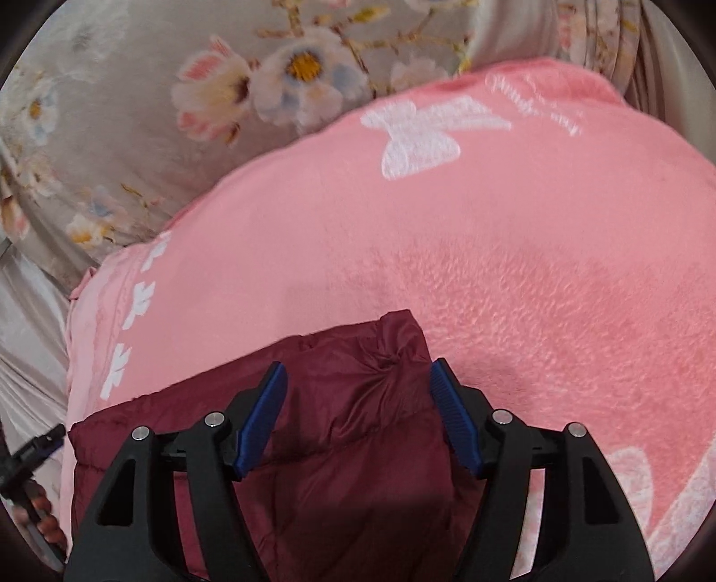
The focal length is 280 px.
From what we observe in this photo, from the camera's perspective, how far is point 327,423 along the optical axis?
136 millimetres

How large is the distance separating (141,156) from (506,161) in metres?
0.648

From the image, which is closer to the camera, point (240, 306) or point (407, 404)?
point (407, 404)

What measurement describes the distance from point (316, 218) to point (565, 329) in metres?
0.277

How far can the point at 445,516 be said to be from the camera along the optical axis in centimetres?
9.0

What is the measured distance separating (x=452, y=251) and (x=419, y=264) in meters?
0.029

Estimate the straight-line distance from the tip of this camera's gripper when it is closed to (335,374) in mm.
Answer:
28

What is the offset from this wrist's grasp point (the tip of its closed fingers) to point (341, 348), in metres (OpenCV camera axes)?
(-0.010, -0.002, 0.030)

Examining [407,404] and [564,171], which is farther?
[564,171]

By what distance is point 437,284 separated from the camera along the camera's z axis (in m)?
0.197

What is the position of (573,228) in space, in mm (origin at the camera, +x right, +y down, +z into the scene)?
(178, -51, 171)

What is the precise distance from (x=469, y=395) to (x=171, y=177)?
0.653m

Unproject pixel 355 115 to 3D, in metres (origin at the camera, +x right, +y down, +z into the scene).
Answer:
(-0.004, -0.349, 0.470)

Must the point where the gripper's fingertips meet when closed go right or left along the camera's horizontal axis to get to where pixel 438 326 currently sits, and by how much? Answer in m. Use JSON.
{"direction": "right", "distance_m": 0.053}

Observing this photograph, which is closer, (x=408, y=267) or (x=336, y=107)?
(x=408, y=267)

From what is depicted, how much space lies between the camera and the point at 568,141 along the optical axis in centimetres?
23.4

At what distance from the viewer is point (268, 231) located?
346mm

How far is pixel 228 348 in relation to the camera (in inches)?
9.93

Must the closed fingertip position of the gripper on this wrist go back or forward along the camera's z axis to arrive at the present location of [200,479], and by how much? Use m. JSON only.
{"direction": "back", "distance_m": 0.081}

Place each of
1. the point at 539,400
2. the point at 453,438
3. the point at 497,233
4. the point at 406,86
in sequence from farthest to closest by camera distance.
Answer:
the point at 406,86, the point at 497,233, the point at 539,400, the point at 453,438

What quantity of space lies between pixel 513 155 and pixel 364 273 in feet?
0.732

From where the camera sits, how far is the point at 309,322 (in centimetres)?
22.6

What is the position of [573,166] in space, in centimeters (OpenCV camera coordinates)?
(23.7, -13.6, 20.9)

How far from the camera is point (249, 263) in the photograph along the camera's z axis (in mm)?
324

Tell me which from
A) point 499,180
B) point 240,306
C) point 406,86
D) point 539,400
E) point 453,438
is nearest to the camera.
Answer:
point 453,438

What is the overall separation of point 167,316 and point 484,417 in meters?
0.432

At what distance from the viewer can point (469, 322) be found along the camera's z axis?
16.9cm
